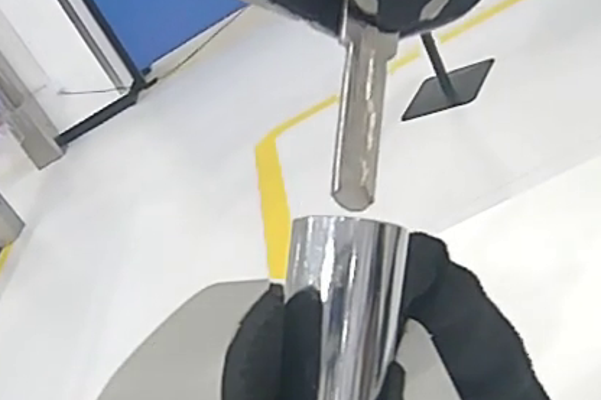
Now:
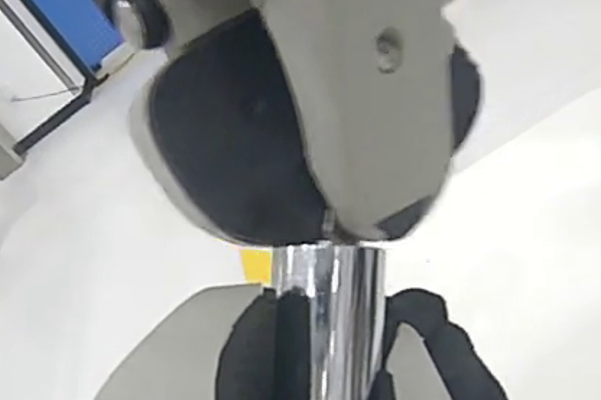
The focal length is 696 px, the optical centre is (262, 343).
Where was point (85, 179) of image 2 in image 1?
[121, 178]
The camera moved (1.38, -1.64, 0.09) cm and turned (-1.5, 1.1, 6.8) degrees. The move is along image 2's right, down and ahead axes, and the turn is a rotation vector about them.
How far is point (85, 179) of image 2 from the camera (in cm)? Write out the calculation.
Same point in image 1: (121, 178)
Lens distortion: small
With the camera's turn undone = (121, 178) rotated by (1.5, -1.1, -6.8) degrees = (86, 177)
Shift in y = 177 − 179 = -2 px, too small to triangulate
Estimated depth ≈ 364.9 cm
